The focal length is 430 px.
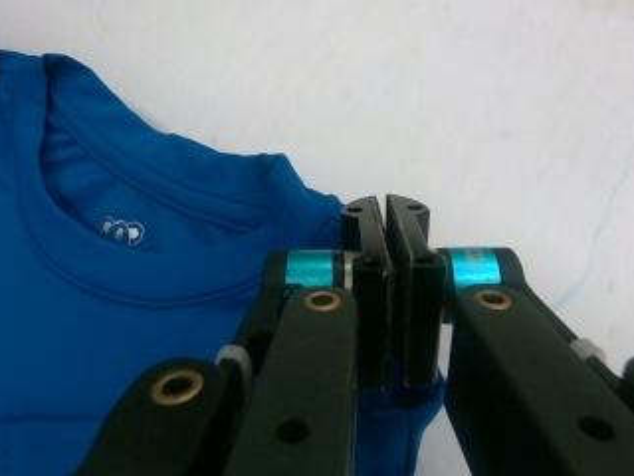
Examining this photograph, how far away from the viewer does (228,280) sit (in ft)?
0.472

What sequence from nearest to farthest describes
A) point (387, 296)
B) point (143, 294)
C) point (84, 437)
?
point (387, 296) < point (84, 437) < point (143, 294)

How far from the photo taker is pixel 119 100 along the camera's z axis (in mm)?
207

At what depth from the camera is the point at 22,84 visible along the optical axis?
0.204 meters

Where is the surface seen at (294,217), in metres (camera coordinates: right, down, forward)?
(-0.007, -0.007, 0.147)

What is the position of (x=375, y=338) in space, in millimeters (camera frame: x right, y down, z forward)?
(12, 20, 86)

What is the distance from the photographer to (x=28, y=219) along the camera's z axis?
0.178 metres

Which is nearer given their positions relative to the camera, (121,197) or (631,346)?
(631,346)

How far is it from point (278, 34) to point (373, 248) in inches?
7.05

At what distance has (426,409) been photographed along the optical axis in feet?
0.331

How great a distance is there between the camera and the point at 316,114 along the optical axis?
0.191 meters

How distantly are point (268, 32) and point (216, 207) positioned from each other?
0.119 meters

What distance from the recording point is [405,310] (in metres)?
0.087

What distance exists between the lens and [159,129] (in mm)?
203

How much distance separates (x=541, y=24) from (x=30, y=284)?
24.7 centimetres

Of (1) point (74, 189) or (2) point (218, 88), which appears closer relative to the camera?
(1) point (74, 189)

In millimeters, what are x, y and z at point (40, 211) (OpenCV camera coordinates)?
(-111, -11, 179)

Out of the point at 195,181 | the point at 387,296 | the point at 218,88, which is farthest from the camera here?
the point at 218,88

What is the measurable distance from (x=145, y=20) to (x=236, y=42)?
0.069 metres

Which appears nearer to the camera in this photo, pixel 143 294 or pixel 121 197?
pixel 143 294

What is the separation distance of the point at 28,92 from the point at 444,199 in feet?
0.634

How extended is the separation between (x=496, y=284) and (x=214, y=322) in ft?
0.281

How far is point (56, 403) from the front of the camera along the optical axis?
127mm
